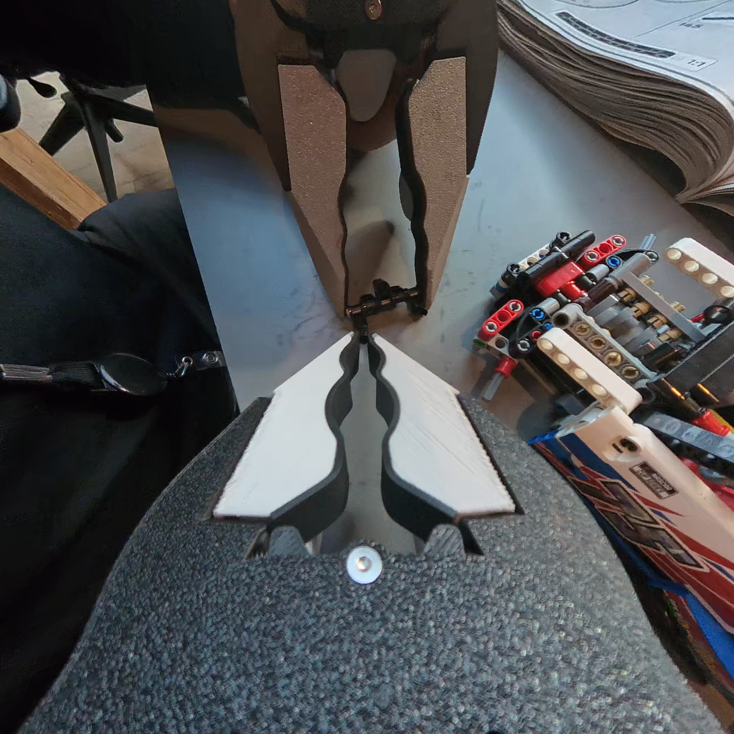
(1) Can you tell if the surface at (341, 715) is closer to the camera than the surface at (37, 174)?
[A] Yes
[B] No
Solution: A
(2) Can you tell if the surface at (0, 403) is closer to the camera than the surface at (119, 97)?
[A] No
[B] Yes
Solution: B
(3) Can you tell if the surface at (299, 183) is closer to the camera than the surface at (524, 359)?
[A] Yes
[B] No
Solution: A
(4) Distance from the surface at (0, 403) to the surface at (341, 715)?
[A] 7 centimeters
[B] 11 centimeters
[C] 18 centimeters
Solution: C
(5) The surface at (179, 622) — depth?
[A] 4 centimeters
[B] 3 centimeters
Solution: A
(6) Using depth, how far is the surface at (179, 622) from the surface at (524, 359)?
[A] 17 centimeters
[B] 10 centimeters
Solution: A
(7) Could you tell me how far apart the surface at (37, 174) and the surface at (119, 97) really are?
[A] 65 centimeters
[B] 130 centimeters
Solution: A
